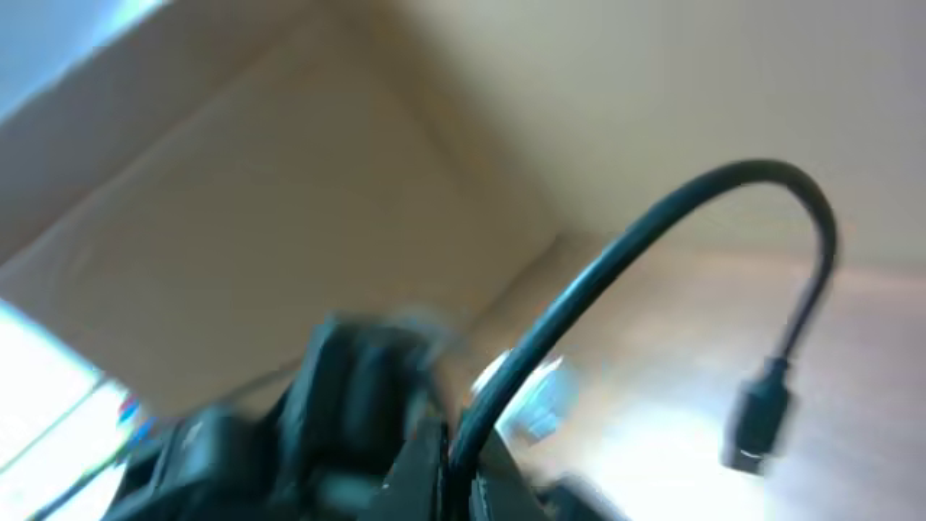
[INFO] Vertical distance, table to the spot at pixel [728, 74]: 275 mm.
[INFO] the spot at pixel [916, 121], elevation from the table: 196 mm.
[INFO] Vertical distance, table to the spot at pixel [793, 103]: 230 mm.
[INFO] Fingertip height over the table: 429 mm.
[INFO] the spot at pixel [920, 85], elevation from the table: 229 mm.
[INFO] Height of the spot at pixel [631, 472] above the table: 0 mm.
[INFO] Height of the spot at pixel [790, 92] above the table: 243 mm.
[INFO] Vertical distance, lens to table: 492 mm.
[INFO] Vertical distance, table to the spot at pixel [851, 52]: 270 mm.
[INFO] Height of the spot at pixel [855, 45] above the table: 276 mm.
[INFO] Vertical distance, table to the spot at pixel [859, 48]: 272 mm.
